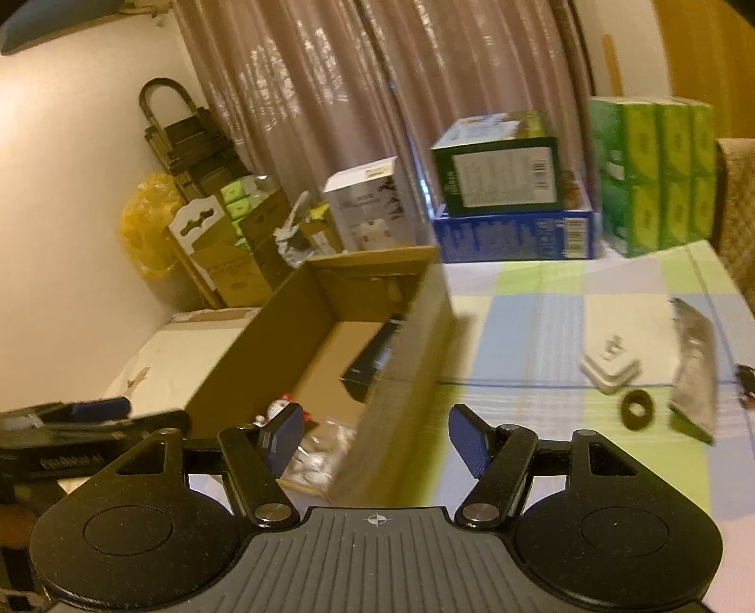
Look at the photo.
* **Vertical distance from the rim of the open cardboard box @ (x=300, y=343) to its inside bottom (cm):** 12
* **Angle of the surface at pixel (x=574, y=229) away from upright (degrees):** 1
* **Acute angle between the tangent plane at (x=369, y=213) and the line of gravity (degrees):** 0
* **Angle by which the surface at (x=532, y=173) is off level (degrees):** 89
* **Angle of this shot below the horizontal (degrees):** 34
